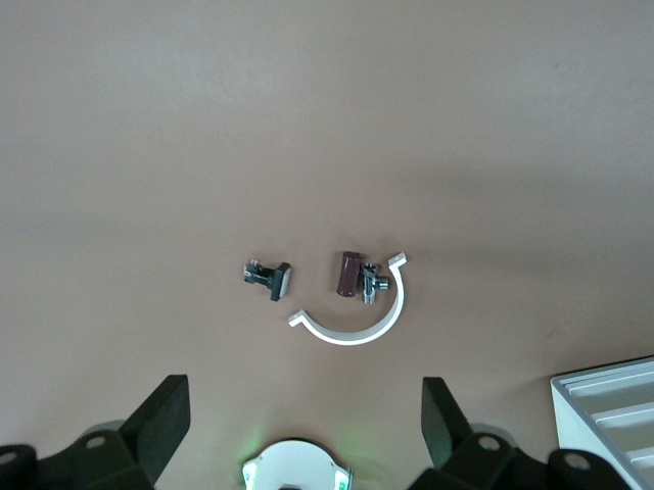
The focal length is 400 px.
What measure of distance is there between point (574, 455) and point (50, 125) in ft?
2.14

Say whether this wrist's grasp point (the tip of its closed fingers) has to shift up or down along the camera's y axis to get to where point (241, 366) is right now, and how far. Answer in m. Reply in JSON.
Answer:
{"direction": "down", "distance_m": 0.130}

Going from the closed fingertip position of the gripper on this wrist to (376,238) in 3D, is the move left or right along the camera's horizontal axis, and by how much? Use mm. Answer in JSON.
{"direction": "right", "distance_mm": 77}

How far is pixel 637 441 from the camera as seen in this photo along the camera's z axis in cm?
51.8

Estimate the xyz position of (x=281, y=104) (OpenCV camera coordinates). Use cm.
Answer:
(-6.3, -18.8, 51.4)

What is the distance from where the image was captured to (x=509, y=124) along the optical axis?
51.4 cm

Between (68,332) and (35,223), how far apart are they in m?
0.18

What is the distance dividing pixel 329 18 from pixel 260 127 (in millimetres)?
157

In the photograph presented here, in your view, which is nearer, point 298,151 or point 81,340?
point 298,151

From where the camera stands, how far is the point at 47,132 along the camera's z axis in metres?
0.53

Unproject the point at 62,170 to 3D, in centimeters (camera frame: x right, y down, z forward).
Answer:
(-37.4, -11.0, 54.9)

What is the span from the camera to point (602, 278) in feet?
1.90

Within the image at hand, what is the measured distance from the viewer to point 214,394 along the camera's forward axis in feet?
2.17

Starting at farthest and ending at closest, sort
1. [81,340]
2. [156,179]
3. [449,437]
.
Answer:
[81,340]
[156,179]
[449,437]

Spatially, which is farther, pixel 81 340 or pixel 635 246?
pixel 81 340

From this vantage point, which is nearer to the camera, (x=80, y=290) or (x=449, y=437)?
(x=449, y=437)

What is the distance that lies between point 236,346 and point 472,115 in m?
0.48

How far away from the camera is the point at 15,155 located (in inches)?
21.41

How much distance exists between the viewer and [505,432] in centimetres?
67.3

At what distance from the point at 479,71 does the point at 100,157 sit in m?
0.52

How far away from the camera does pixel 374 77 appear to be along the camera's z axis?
0.50 meters

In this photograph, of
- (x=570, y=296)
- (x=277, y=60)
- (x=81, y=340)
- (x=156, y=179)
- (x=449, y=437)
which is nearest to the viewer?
(x=449, y=437)

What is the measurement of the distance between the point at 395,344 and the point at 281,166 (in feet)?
1.06

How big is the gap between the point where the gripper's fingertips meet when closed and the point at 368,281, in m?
0.41

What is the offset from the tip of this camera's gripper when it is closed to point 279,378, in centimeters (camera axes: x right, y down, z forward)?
(-7.3, 14.9, 48.4)

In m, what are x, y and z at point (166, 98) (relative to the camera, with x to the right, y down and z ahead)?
(-0.215, -0.198, 0.515)

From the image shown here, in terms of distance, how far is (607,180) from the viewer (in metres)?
0.53
